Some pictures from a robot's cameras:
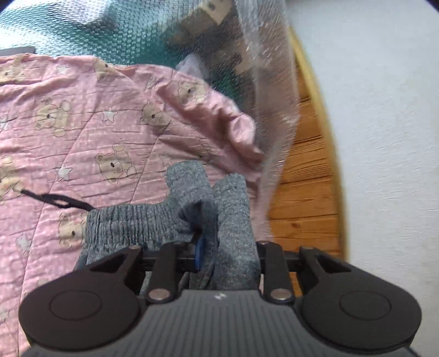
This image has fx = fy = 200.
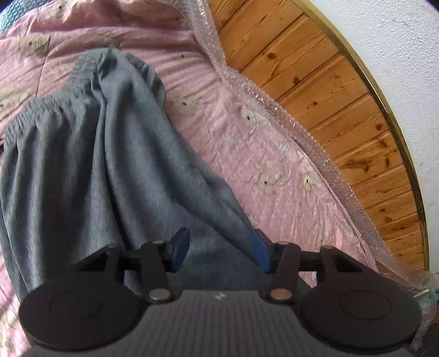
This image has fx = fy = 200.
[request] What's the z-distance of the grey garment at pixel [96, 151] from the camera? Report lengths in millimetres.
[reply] 173mm
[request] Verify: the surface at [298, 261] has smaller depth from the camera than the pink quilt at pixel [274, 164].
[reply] yes
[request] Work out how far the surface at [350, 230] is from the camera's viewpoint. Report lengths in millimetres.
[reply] 446mm
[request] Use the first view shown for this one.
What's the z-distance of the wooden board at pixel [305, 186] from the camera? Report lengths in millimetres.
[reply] 464mm
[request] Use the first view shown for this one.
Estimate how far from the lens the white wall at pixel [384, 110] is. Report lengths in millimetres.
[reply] 314mm
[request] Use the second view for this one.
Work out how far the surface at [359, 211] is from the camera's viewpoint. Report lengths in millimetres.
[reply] 441mm
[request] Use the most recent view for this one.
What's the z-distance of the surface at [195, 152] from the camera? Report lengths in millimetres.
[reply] 256mm
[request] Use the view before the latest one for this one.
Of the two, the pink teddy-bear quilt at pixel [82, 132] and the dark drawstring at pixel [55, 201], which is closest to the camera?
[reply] the dark drawstring
